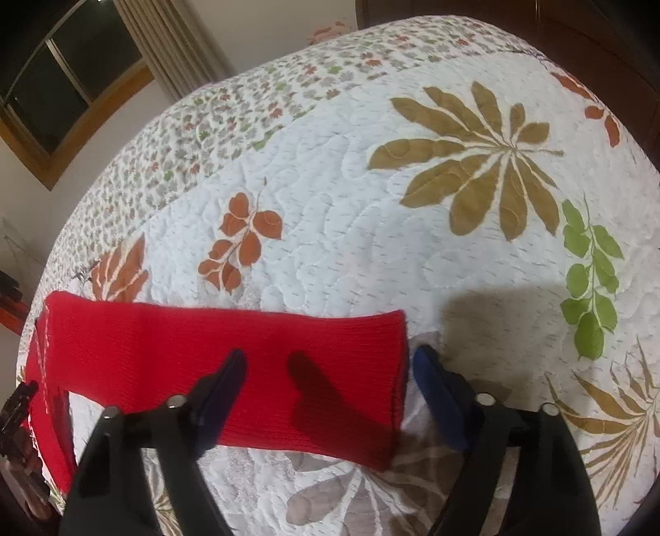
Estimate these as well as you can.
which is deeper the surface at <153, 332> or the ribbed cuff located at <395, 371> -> the surface at <153, 332>
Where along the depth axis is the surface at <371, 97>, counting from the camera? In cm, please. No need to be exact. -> roughly 17 cm
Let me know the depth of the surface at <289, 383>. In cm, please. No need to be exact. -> roughly 13 cm
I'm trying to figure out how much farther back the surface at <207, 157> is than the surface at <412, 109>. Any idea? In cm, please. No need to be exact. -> roughly 7 cm
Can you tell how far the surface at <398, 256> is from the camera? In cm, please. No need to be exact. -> roughly 14 cm
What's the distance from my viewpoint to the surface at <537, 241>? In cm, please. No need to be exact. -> roughly 11 cm
